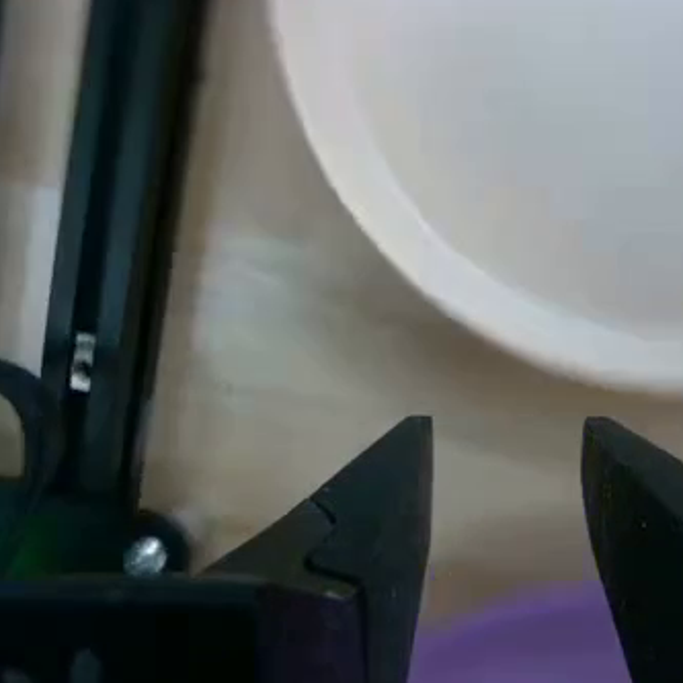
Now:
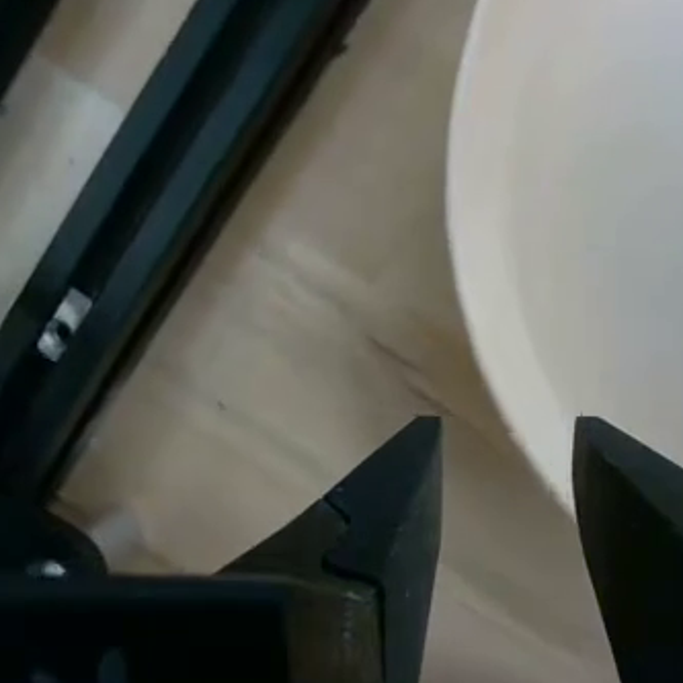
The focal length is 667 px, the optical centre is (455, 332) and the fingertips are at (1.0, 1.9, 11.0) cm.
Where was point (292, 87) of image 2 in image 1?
[175, 123]
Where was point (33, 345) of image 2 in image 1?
[68, 387]
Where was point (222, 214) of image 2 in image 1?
[166, 238]
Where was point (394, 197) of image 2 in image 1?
[292, 173]
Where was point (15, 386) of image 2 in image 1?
[69, 421]
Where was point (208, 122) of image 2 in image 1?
[122, 172]
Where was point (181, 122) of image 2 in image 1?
[104, 181]
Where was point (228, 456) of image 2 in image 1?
[254, 424]
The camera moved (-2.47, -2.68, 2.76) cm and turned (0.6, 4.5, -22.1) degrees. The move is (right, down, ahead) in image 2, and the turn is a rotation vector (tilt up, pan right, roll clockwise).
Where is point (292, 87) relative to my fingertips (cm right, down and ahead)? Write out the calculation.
In image 1: (175, 123)
Lens distortion: small
Without the rotation = (175, 123) rotated by (-0.6, -4.5, 22.1) degrees = (216, 22)
Shift in x = 216 − 292 = -76 px
Pixels from centre = 216 − 455 = -239 px
Depth = (focal length × move right − pixels from centre × move ahead) / shift = (667 × (-2.47) − (-239) × 2.76) / (-76) = (-1647.49 − (-659.64)) / (-76) = -987.85 / (-76) = 13.0 cm
Right of the camera = (x − centre x) × depth / focal length = (292 − 455) × 13.0 / 667 = -3.2 cm
Down from the camera = (y − centre y) × depth / focal length = (87 − 332) × 13.0 / 667 = -4.8 cm
Offset = (right, down, depth) − fingertips = (-3.2, -4.8, 13.0) − (1.0, 1.9, 11.0) = (-4.2, -6.7, 2.0) cm
If I closed now, would that point be between the fingertips? no
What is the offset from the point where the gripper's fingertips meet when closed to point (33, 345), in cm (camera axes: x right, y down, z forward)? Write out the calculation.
In image 1: (68, 387)
Lens distortion: small
Without the rotation = (68, 387) rotated by (-0.6, -4.5, 22.1) degrees = (3, 229)
Shift in y = 229 − 345 = -116 px
Pixels from centre = 229 − 332 = -103 px
Depth = (focal length × move down − pixels from centre × move ahead) / shift = (667 × (-2.68) − (-103) × 2.76) / (-116) = (-1787.56 − (-284.28)) / (-116) = -1503.28 / (-116) = 13.0 cm
Right of the camera = (x − centre x) × depth / focal length = (33 − 455) × 13.0 / 667 = -8.2 cm
Down from the camera = (y − centre y) × depth / focal length = (345 − 332) × 13.0 / 667 = 0.3 cm
Offset = (right, down, depth) − fingertips = (-8.2, 0.3, 13.0) − (1.0, 1.9, 11.0) = (-9.2, -1.6, 2.0) cm
If I closed now, would that point be between the fingertips? no
